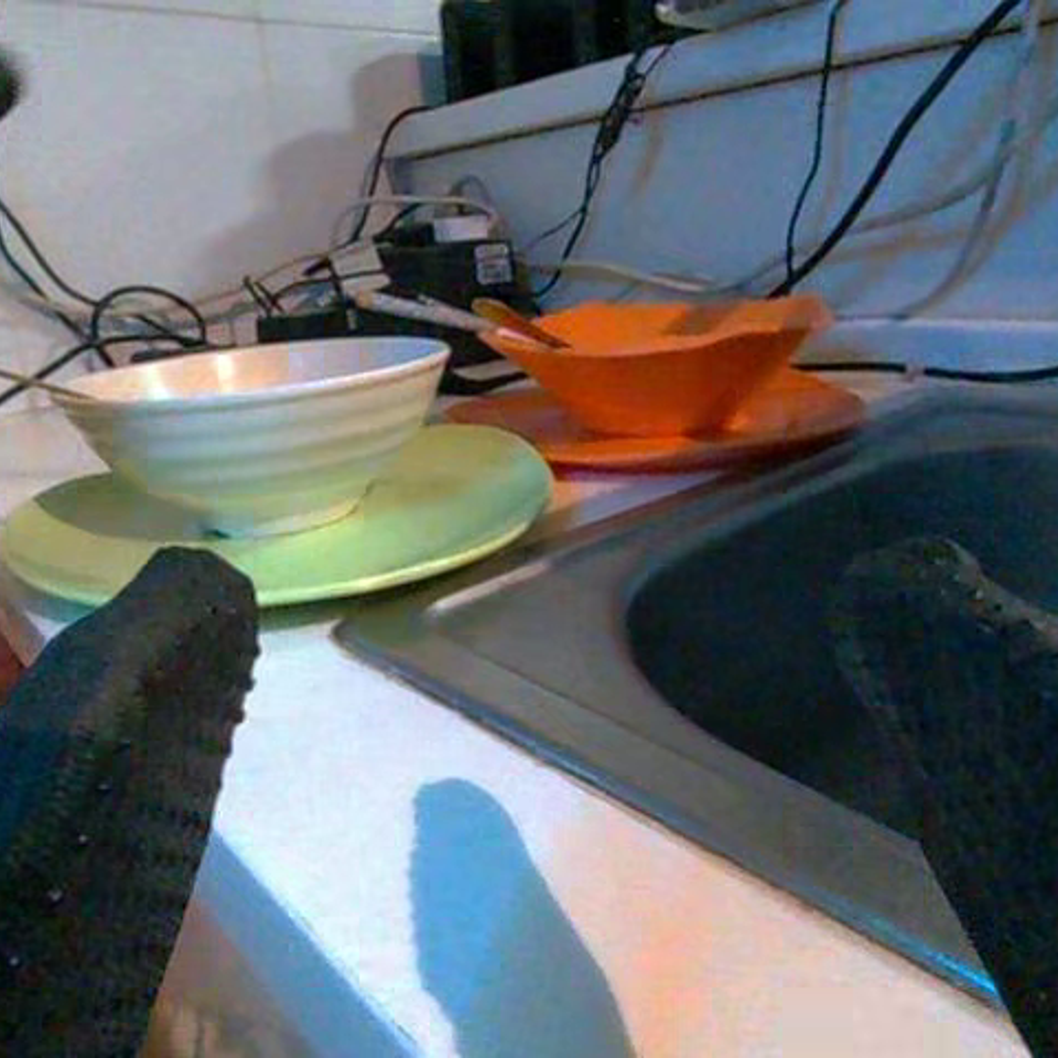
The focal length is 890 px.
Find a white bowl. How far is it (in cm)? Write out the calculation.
Location: (267, 439)
Edge pixels: (104, 458), (422, 423)
Apparent size = sqrt((422 - 104)^2 + (458 - 423)^2) = 320 px
Physical size ≈ 11.7 cm
Distance = focal length * physical size / apparent size = 890 * 11.7 / 320 = 32.5 cm
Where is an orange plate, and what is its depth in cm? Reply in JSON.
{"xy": [796, 413], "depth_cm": 45.2}
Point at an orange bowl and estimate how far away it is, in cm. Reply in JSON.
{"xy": [673, 384], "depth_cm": 42.7}
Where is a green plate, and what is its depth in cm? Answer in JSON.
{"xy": [463, 490], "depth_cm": 37.1}
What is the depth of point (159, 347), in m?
0.794
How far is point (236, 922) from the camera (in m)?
0.199
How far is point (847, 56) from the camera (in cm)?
53.6
